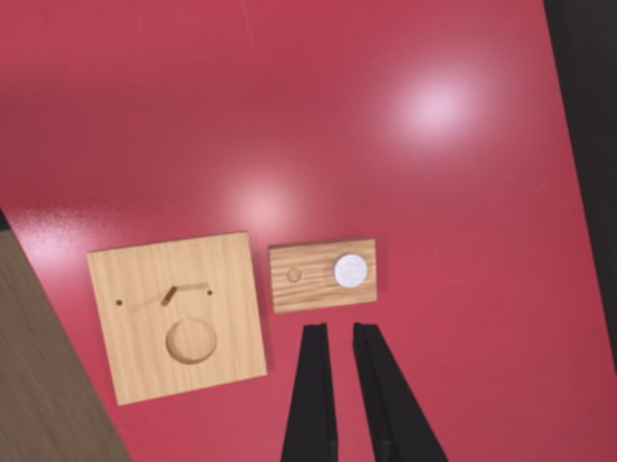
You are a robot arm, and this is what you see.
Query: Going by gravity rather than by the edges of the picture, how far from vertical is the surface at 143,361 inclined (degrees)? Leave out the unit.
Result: 90
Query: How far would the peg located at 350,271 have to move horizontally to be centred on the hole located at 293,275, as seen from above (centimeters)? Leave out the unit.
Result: 5
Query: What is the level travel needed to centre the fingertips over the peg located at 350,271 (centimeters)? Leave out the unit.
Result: 7
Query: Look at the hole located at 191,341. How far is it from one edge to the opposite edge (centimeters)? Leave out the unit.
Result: 5
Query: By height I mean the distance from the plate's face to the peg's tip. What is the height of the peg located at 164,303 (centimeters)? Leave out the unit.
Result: 4
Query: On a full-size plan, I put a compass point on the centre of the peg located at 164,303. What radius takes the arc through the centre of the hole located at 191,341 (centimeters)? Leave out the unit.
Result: 5
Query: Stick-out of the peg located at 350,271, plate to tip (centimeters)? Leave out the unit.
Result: 1
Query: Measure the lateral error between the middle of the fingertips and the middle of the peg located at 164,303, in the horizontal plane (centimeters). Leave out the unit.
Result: 10
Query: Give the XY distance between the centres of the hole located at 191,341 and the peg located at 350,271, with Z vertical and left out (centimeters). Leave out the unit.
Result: 16
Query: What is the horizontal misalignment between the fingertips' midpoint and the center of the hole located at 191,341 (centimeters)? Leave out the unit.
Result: 12
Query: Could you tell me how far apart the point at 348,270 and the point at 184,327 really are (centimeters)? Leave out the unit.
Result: 16
